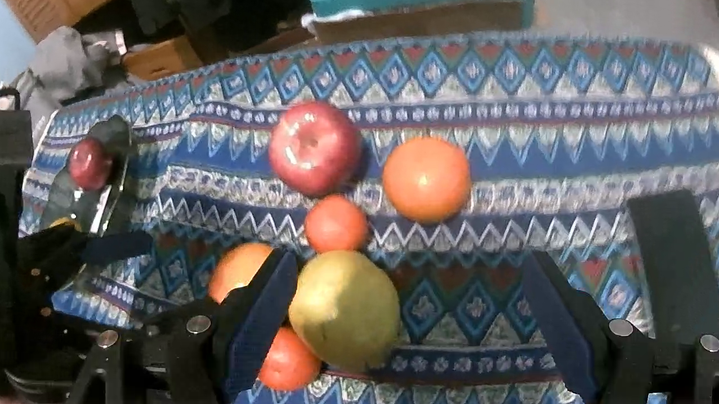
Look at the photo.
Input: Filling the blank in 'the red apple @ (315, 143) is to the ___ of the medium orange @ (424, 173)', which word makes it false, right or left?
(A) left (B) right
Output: (B) right
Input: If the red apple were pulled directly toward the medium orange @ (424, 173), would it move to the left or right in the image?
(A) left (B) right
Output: (B) right
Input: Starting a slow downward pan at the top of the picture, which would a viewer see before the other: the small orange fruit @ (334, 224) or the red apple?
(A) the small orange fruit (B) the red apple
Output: (B) the red apple
